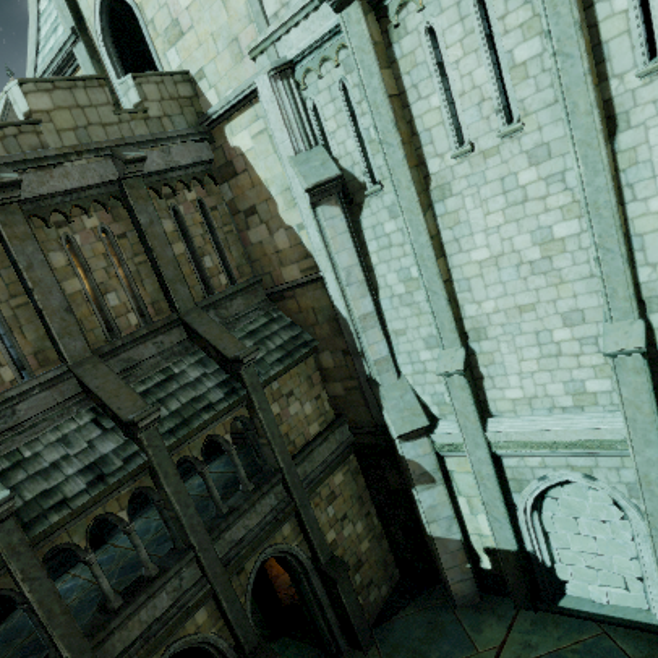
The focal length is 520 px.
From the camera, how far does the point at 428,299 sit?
12.6 m

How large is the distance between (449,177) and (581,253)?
308 centimetres

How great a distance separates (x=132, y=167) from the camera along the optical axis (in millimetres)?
12200

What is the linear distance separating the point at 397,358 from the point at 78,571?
10.7 metres

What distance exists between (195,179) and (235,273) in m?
2.70

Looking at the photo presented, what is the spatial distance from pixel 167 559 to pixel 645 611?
11446mm

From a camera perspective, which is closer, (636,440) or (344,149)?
(636,440)

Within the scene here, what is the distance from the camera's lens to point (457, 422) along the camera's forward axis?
42.6ft

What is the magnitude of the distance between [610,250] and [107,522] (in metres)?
14.6

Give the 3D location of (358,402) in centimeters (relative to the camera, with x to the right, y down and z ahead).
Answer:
(80, 224, 1535)

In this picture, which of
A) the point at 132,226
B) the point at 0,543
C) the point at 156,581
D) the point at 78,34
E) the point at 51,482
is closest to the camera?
the point at 0,543

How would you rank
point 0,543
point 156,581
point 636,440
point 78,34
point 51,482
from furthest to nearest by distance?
point 78,34 > point 636,440 > point 156,581 > point 51,482 > point 0,543

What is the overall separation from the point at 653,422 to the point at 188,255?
10995 mm

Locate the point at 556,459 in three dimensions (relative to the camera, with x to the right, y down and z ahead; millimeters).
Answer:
(5130, 3078, 12405)

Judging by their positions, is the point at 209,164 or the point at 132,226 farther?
the point at 209,164

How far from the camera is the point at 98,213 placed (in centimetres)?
1184

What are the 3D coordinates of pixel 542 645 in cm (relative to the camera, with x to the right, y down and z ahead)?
(521, 787, 1268)

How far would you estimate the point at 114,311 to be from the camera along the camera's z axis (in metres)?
11.6

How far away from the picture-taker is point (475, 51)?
436 inches

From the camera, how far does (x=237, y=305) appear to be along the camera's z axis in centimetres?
1466

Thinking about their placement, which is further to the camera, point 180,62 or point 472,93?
point 180,62

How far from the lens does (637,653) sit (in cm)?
1187

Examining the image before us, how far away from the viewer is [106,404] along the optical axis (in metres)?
9.94
